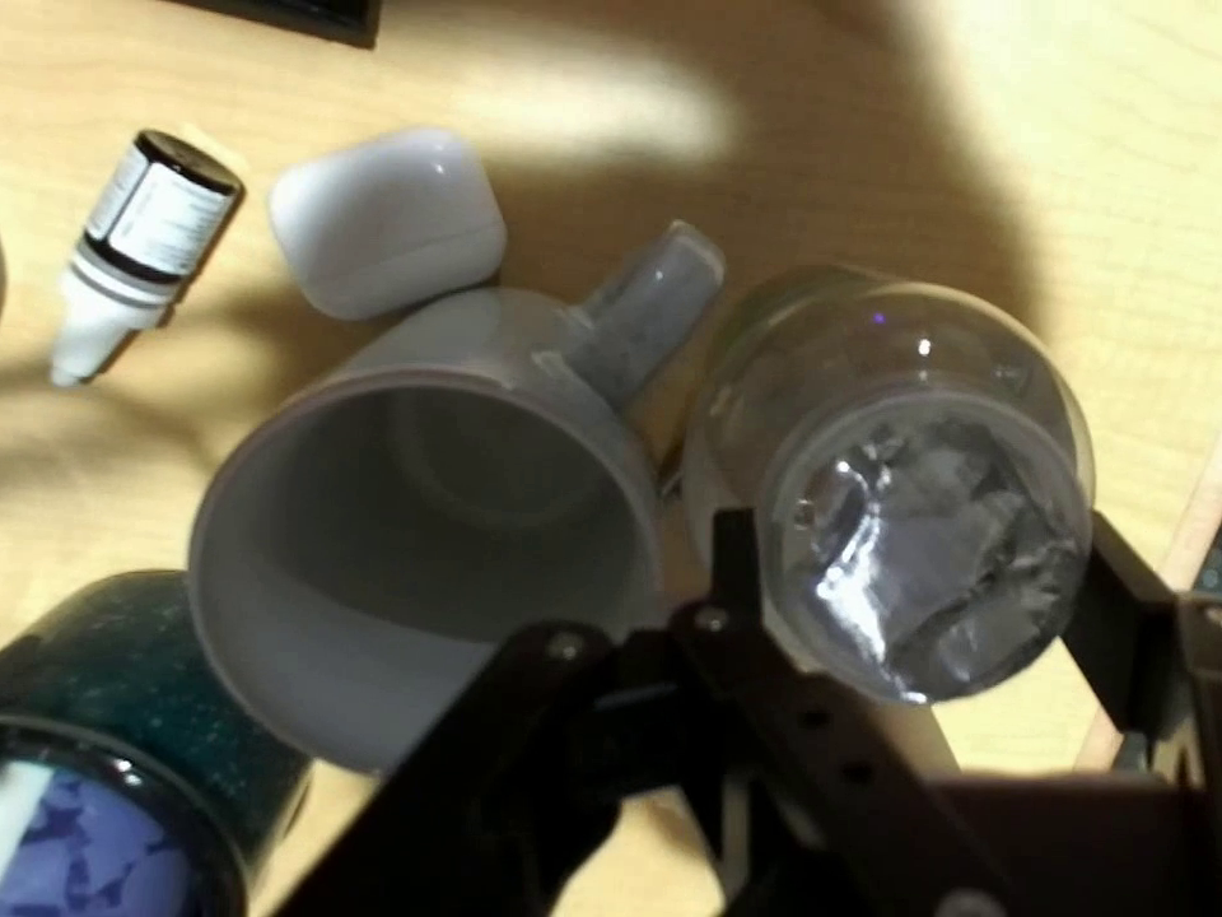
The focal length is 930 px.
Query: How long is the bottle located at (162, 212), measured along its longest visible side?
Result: It measures roughly 7.5 cm.
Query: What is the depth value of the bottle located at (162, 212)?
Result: Close to 23.5 cm.
